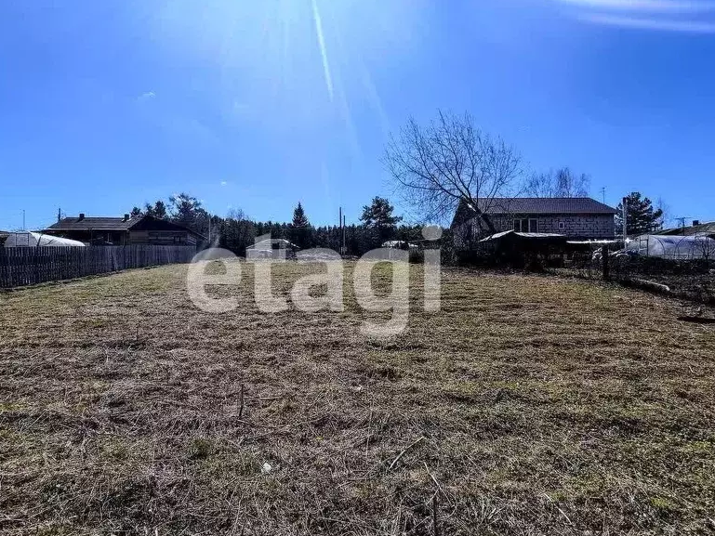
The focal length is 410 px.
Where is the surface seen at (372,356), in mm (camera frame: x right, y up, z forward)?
(124, -863, 4007)

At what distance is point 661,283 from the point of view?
9511mm

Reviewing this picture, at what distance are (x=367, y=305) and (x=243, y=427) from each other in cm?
490

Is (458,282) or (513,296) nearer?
(513,296)

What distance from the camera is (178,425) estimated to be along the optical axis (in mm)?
2338

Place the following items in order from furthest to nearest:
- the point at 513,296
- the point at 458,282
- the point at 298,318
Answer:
the point at 458,282, the point at 513,296, the point at 298,318

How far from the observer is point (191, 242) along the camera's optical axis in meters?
39.3

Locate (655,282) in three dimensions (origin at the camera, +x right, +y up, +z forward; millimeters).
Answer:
(6366, -351, 9635)

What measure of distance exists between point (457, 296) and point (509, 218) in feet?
86.1

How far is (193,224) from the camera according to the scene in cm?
5345

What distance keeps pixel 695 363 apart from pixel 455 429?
9.42 ft

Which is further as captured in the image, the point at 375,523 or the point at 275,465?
the point at 275,465

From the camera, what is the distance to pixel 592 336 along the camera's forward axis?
195 inches

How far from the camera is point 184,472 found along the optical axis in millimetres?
1841

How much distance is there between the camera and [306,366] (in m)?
3.63

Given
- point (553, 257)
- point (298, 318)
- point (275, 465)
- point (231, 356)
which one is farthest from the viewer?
point (553, 257)

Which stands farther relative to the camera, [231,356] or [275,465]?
[231,356]

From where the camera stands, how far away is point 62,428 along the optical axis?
2.19m

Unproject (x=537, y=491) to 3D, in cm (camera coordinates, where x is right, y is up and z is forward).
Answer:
(77, -97, 184)

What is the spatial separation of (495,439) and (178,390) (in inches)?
85.0

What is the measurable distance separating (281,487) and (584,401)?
2.20 meters

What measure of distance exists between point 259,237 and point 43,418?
142 feet

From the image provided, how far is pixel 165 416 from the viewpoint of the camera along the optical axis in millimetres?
2453
